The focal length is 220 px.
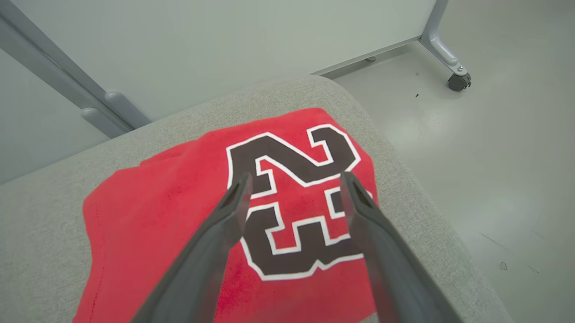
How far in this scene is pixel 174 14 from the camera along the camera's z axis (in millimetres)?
406

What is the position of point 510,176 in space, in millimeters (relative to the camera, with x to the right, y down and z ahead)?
(535, 42, 512)

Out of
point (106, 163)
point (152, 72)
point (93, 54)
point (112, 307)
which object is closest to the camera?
point (112, 307)

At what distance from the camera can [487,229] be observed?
1.515 feet

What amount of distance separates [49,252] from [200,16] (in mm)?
434

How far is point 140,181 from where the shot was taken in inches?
8.13

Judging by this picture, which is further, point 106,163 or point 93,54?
point 93,54

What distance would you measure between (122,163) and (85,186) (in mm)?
42

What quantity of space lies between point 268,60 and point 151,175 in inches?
17.37

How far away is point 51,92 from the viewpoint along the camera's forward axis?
423 millimetres

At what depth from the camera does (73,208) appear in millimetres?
209

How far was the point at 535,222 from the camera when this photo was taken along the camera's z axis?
1.508 ft

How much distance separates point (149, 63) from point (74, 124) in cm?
23.0

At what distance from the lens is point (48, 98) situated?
1.399 ft

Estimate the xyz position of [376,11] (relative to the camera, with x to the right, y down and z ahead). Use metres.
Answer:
(0.226, -0.374, 0.554)

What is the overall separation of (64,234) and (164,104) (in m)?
0.425

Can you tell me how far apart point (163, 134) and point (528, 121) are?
865 millimetres

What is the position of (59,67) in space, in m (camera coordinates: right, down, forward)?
(-0.438, -0.177, 0.406)

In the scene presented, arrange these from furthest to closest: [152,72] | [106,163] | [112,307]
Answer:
[152,72] > [106,163] > [112,307]

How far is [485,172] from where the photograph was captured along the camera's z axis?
1.714 ft

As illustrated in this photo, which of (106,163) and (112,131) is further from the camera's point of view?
(112,131)

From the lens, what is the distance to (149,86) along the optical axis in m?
0.502

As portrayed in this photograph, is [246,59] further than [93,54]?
Yes
